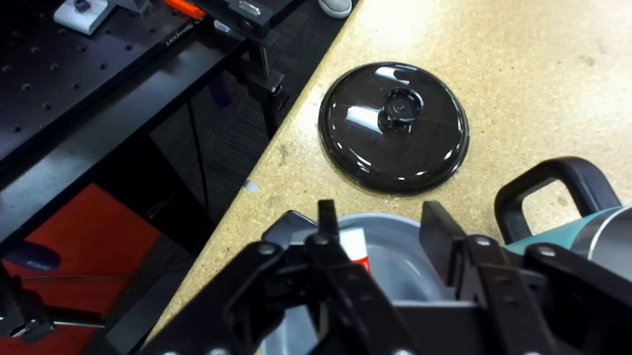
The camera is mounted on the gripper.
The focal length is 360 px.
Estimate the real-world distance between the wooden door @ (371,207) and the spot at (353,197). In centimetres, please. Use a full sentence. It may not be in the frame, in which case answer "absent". absent
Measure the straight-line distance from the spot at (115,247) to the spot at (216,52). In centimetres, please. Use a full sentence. distance from the spot at (115,247) to the spot at (216,52) is roughly 84.4 cm
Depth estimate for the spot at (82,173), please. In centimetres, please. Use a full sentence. The estimated depth of the spot at (82,173) from the camera is 26.1 cm.
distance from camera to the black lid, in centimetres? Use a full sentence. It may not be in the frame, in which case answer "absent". The black lid lies at roughly 28.4 cm from the camera.
